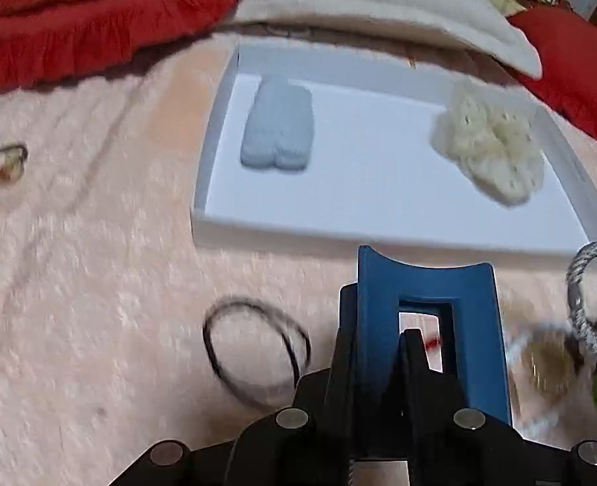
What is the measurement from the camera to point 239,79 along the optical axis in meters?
0.359

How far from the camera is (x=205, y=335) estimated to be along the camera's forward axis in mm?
214

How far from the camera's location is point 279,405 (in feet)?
0.646

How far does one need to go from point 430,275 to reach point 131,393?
16.0cm

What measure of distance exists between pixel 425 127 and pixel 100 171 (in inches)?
11.11

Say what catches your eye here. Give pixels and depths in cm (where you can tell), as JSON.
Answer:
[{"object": "pale blue scrunchie", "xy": [276, 133], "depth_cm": 27.0}, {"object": "black hair tie", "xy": [256, 349]}, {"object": "white tray", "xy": [382, 239]}]

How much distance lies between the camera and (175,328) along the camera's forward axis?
0.214 m

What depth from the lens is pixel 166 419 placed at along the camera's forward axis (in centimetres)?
18.4

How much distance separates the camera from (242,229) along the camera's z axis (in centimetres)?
23.1

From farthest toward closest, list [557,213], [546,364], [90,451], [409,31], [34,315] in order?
[409,31] → [557,213] → [546,364] → [34,315] → [90,451]

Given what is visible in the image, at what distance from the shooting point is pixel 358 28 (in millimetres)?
426

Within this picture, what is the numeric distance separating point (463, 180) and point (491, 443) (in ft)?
0.942

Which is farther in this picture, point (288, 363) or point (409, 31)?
point (409, 31)

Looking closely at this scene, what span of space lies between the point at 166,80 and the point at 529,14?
1.946 ft

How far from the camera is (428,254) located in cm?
24.7

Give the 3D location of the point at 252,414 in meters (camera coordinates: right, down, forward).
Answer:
(-0.026, 0.085, 0.192)

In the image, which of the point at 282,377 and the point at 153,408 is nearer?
the point at 153,408

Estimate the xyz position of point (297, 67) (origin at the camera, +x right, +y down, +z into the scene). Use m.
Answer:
(-0.006, -0.164, 0.361)
